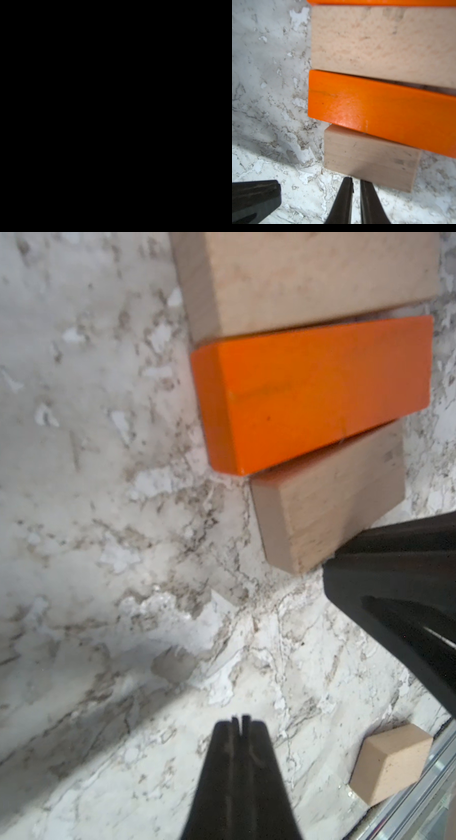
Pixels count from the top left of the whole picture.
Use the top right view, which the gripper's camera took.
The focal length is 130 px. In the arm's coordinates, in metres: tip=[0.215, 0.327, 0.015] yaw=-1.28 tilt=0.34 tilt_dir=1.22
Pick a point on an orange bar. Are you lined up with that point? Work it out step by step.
Orange bar: pixel (392, 114)
Where the gripper would land: (356, 176)
Offset right in the image ≈ 0.023 m
Offset up in the image ≈ 0.055 m
Image right, in the arm's axes = (cos(yaw), sin(yaw)) = (cos(-1.28), sin(-1.28)) = (0.287, -0.958)
Image up, in the arm's axes = (-sin(yaw), cos(yaw)) = (0.958, 0.287)
Move = offset right * image right + offset up * image up = 0.023 * (0.287, -0.958) + 0.055 * (0.958, 0.287) = (0.059, -0.006) m
New position = tip + move = (0.215, 0.327) + (0.059, -0.006) = (0.274, 0.321) m
Distance to move = sqrt(0.059^2 + (-0.006)^2) = 0.059 m
Lined up (within 0.02 m)? 0.059 >= 0.02, so no
